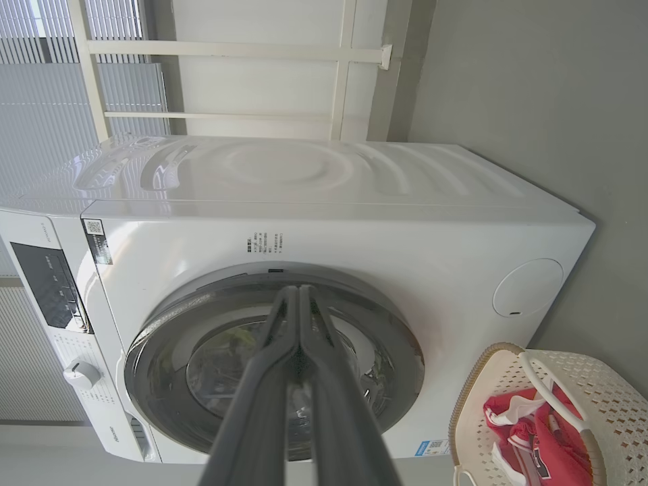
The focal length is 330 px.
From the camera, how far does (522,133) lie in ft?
1.950

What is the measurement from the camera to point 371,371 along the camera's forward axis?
1.703 feet

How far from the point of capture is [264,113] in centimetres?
104.0

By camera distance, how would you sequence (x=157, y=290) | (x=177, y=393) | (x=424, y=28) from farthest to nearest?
(x=424, y=28)
(x=177, y=393)
(x=157, y=290)

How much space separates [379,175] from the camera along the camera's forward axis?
0.556 meters

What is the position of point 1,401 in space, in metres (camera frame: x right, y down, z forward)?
(-1.724, 0.858, 1.539)

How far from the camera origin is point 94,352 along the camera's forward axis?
48.1 centimetres

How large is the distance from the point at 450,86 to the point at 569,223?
502 mm

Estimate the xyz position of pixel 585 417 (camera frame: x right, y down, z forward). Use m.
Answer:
(0.277, 0.185, 0.365)

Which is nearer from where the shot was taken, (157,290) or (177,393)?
(157,290)

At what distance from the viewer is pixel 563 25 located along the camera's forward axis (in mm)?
503

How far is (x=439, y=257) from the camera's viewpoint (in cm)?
44.0

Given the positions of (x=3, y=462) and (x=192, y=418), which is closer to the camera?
(x=192, y=418)

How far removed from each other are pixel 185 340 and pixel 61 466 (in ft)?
6.007

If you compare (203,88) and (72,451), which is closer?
(203,88)

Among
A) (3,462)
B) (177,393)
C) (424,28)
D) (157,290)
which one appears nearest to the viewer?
(157,290)

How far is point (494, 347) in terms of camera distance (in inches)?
18.63

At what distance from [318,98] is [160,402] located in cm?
93.0

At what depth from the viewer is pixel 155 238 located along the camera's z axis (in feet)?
1.262

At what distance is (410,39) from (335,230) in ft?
2.443

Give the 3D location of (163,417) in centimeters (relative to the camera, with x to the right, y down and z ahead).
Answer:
(-25.8, 28.3, 50.5)

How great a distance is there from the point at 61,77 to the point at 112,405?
98.3 cm

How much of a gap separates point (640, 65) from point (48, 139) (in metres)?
1.419
